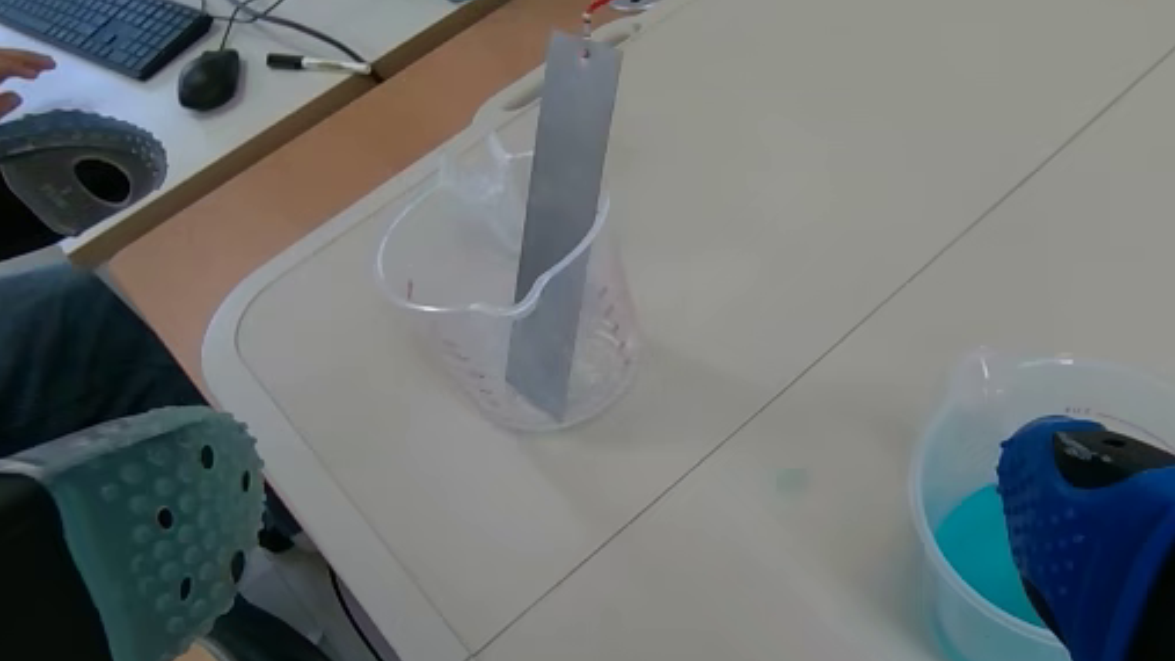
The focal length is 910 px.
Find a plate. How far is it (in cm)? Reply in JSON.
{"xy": [559, 223], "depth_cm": 36.5}
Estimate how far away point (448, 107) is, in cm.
92.1
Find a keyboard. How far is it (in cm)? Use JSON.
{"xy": [77, 15], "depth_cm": 111.9}
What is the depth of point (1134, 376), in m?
0.268
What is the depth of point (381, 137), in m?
0.911
